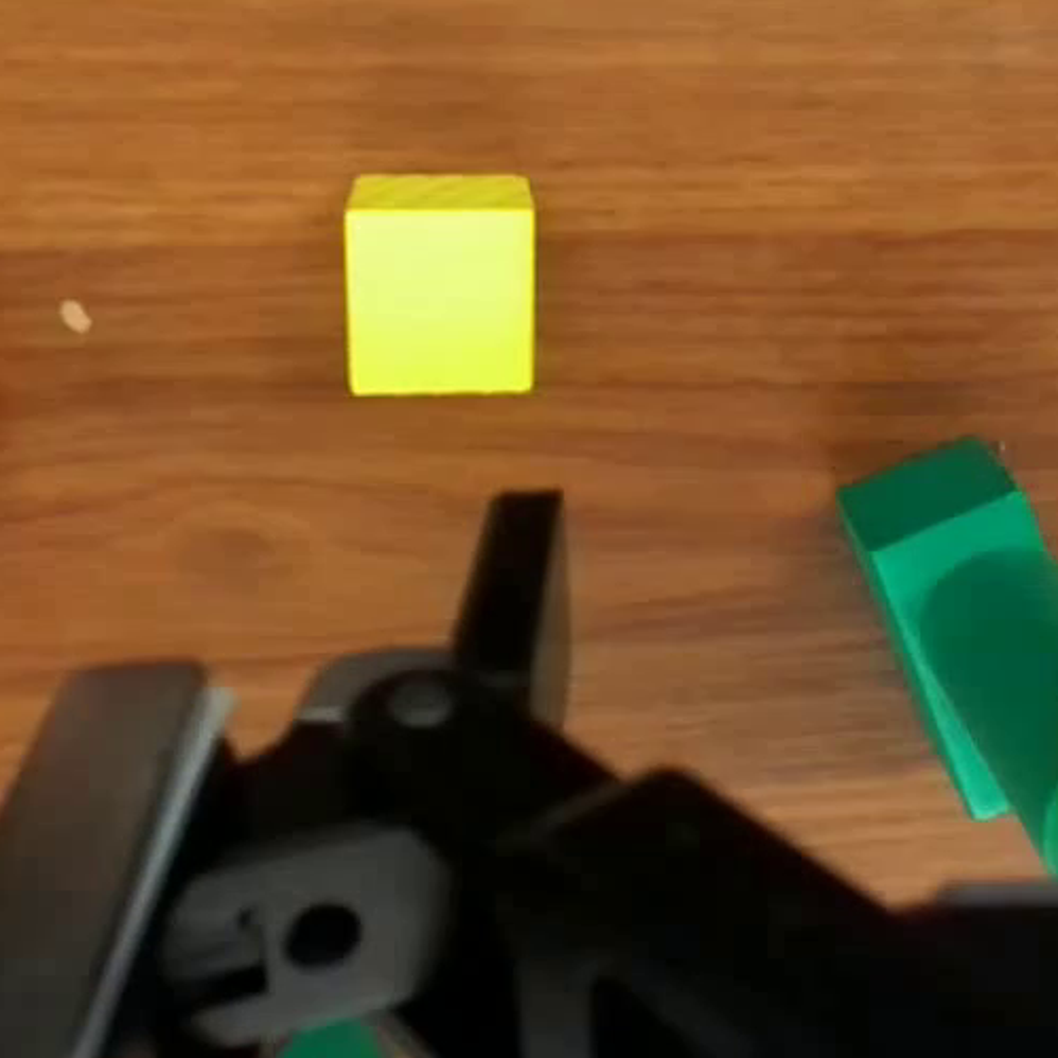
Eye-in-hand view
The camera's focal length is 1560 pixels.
> the yellow cube near [437, 223], width
A. 2.9 centimeters
B. 5.3 centimeters
A. 2.9 centimeters
> Find the distance between the yellow cube near [437, 223] and the camera.
A. 13.8 centimeters
B. 24.1 centimeters
C. 7.9 centimeters
B. 24.1 centimeters
